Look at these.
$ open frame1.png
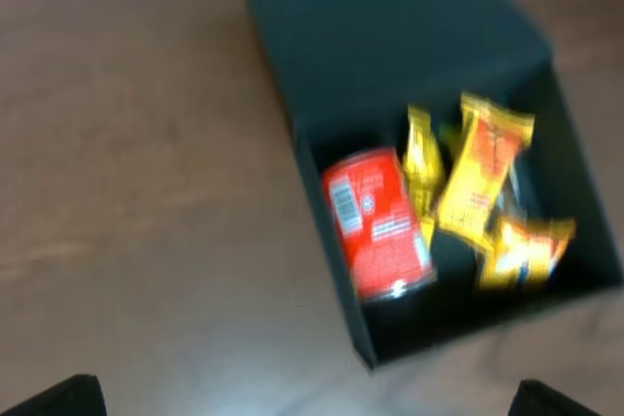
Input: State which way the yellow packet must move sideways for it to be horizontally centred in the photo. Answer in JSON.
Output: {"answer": "left"}
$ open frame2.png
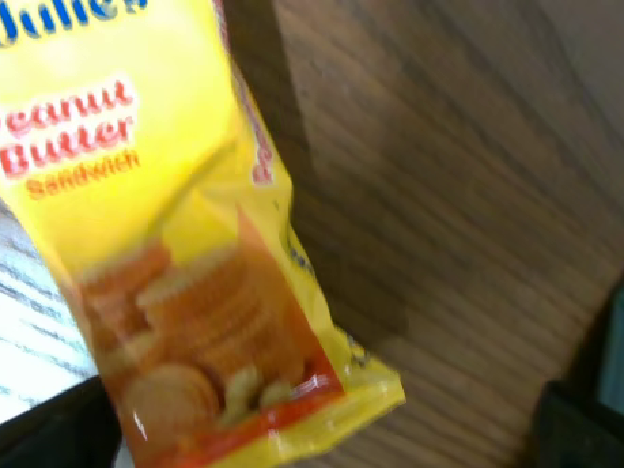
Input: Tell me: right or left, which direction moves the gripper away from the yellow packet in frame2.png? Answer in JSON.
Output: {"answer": "right"}
